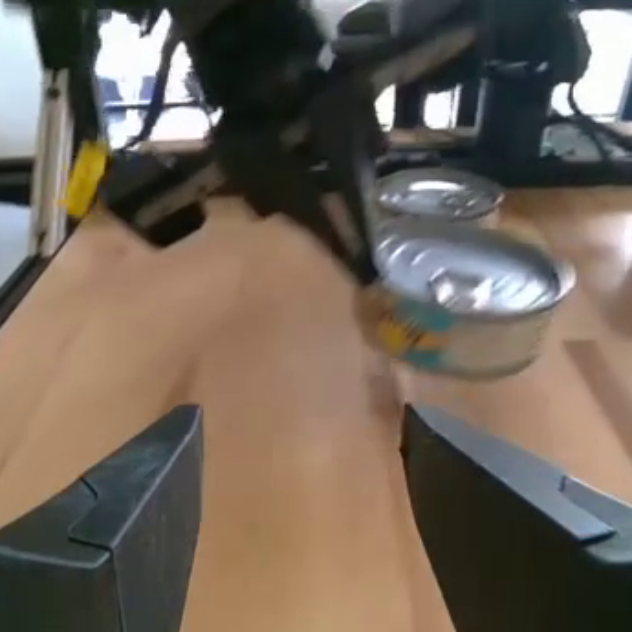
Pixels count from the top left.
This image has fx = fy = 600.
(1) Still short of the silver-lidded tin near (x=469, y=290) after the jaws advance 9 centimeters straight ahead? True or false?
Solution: true
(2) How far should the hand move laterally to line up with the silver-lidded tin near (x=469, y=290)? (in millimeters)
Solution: right by 74 millimeters
